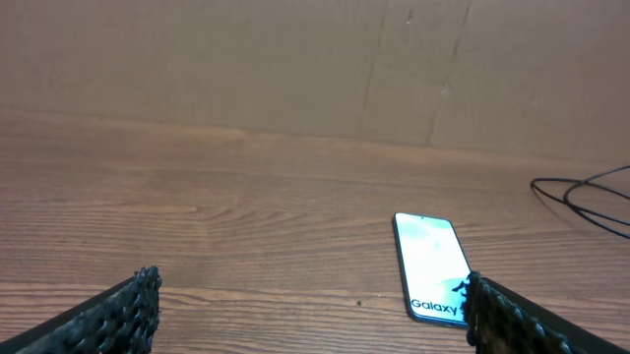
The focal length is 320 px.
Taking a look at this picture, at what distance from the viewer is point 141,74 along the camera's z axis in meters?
0.55

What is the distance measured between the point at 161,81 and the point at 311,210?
1.217ft

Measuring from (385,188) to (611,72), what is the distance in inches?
20.76

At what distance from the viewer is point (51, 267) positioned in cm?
28.6

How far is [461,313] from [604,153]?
0.67 metres

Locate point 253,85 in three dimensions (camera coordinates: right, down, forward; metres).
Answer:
(-0.112, -0.166, 0.574)

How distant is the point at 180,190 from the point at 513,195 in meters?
0.51

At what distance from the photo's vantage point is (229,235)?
1.157 feet

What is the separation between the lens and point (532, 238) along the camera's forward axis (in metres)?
0.42

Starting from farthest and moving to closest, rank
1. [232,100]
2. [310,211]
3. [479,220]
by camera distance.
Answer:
[232,100] → [479,220] → [310,211]

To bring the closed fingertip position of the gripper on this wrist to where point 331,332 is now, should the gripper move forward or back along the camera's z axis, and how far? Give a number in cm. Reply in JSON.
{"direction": "forward", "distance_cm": 17.2}

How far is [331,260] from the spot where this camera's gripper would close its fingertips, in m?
0.25

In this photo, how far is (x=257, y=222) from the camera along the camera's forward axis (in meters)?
0.38

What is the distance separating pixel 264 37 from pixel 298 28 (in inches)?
2.37

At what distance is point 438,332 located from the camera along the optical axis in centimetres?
27.9

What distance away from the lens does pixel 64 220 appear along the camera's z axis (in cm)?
33.9

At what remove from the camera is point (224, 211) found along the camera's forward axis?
15.27 inches

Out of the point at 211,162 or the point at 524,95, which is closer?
the point at 211,162

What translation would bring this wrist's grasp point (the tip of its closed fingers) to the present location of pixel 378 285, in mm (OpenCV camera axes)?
(63, 74, 223)

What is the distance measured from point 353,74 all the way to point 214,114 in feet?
0.88

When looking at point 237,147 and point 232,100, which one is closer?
point 237,147

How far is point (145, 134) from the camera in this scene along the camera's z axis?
0.54 meters

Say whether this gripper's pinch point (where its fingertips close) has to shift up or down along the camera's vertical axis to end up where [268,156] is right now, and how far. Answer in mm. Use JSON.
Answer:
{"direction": "up", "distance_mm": 68}

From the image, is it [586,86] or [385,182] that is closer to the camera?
[385,182]

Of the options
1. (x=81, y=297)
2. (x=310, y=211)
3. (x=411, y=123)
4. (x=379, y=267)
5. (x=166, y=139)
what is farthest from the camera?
(x=411, y=123)

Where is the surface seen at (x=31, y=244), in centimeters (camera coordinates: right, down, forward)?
(-27.6, 6.5, 30.6)

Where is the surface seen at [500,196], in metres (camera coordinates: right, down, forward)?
(0.295, 0.030, 0.507)
